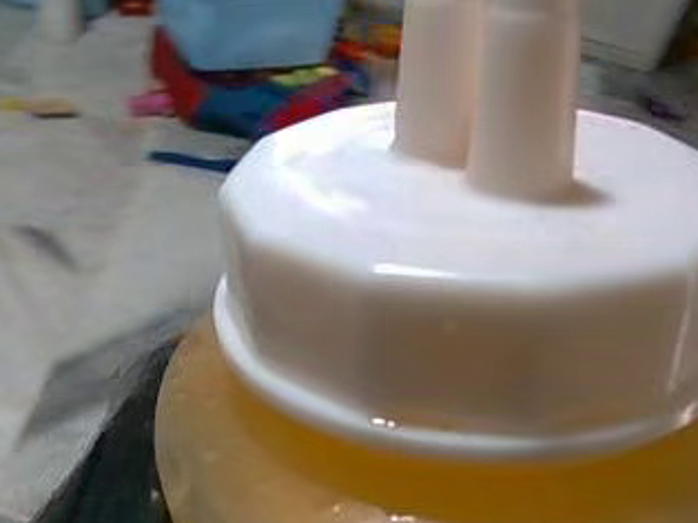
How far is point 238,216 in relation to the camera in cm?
6.3

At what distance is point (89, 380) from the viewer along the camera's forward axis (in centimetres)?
109.0

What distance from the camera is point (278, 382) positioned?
0.198ft

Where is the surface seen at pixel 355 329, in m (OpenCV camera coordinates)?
(0.000, 0.004, 0.056)

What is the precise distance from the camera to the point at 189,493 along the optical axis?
0.203 feet

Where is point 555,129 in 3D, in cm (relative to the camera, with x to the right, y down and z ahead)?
(1.4, -0.9, 6.3)

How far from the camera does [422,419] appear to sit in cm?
5.7

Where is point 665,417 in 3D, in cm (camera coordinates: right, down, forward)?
(2.2, 1.1, 6.1)

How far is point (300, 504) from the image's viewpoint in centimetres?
5.8

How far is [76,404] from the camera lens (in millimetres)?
1061

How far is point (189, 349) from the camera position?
7.2 centimetres

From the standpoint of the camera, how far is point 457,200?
0.203 ft
